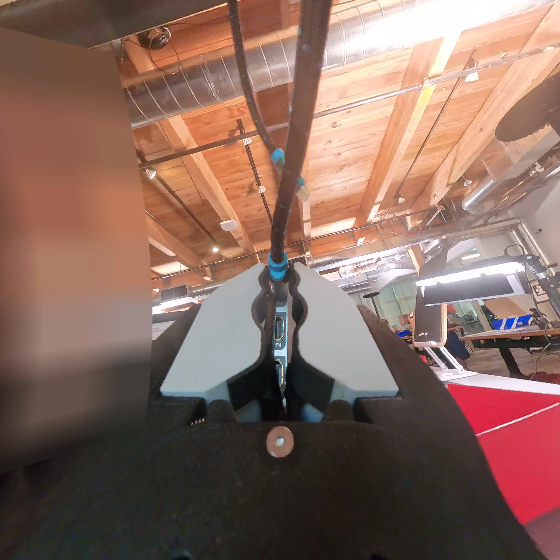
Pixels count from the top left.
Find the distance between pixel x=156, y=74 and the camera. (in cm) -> That's 147.0 cm.
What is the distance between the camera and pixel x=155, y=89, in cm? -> Close to 148.2 cm.
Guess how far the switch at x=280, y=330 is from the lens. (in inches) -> Approximately 5.7 in.
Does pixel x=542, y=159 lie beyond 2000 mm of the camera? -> Yes.
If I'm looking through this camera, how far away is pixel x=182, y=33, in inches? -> It's roughly 71.6 in from the lens.
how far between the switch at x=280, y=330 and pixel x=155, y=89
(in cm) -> That's roughly 197.8 cm.
